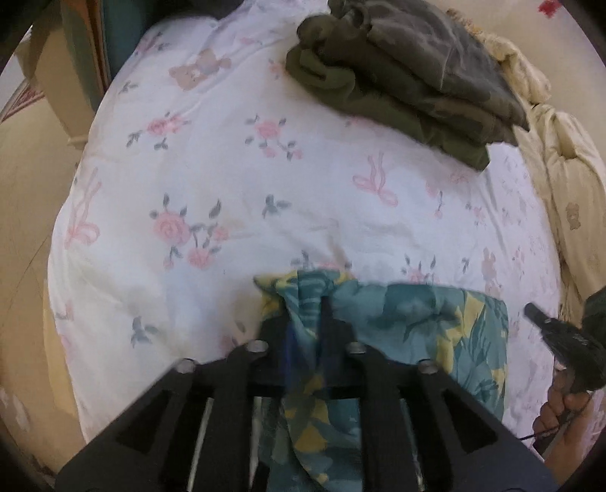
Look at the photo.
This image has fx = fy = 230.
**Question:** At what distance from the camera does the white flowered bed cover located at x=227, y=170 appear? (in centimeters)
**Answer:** 14.7

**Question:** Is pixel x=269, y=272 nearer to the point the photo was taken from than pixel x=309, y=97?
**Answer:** yep

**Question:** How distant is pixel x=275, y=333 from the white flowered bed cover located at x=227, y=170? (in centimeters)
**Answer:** 11.2

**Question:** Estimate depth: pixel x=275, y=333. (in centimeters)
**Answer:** 8.7

